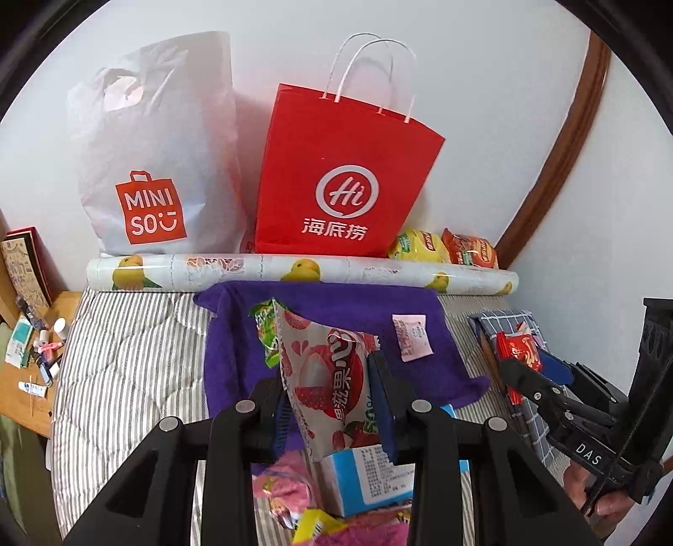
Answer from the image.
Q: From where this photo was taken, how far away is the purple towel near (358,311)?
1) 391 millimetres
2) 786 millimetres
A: 1) 391 millimetres
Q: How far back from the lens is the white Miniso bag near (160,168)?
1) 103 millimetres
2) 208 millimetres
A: 2) 208 millimetres
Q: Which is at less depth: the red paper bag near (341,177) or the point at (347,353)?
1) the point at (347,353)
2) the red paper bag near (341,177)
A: 1) the point at (347,353)
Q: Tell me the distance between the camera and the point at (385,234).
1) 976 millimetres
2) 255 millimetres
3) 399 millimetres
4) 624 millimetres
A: 3) 399 millimetres
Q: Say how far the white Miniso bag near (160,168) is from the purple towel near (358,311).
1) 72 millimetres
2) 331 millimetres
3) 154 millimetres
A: 2) 331 millimetres
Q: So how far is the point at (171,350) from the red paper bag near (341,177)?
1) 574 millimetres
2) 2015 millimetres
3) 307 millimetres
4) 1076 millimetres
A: 3) 307 millimetres
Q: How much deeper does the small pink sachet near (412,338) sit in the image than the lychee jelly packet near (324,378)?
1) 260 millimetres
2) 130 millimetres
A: 1) 260 millimetres
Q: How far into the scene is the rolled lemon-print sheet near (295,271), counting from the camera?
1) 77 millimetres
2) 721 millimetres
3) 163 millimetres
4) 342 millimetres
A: 4) 342 millimetres
